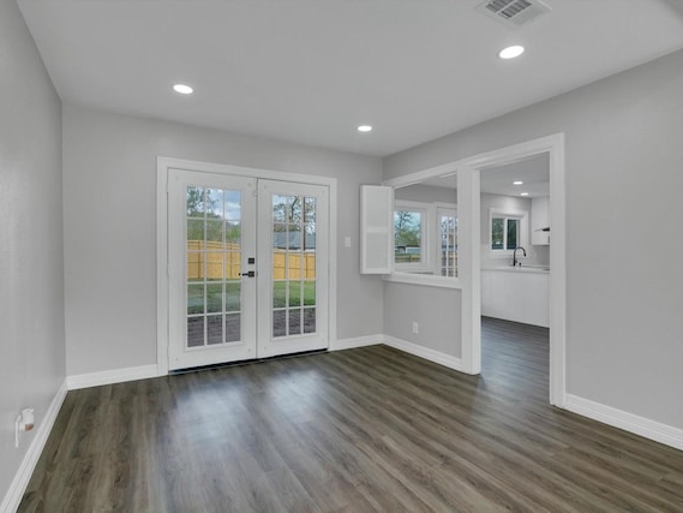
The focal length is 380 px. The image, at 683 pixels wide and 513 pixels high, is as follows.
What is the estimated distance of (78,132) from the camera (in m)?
3.52

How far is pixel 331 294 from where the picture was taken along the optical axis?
484cm

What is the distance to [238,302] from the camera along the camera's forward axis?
4.24 meters

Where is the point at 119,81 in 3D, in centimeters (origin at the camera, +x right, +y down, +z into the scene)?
(-170, -134, 298)

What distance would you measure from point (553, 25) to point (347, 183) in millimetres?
3022

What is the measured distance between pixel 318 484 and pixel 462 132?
348 cm

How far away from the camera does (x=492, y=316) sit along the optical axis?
719 centimetres

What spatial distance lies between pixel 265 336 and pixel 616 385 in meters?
3.32

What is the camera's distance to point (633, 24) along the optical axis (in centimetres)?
216

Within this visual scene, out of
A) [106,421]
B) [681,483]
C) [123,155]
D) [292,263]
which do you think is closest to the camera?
[681,483]

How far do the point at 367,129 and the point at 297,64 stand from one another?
1.49 m

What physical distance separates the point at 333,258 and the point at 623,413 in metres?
3.20

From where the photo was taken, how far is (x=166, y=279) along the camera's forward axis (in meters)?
3.86

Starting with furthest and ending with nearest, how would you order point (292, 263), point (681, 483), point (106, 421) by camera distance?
point (292, 263) > point (106, 421) > point (681, 483)

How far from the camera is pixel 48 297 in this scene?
2.83m

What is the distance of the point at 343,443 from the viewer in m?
2.52

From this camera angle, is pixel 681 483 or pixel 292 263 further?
pixel 292 263

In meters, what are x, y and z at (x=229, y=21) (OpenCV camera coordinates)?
(-0.63, -1.34, 2.20)

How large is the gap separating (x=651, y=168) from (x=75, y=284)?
4.68 meters

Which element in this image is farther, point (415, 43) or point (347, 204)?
point (347, 204)

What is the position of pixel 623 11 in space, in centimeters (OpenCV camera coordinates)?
(154, -134, 205)

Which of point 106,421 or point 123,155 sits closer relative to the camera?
point 106,421

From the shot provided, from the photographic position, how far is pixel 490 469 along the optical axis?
7.26 feet
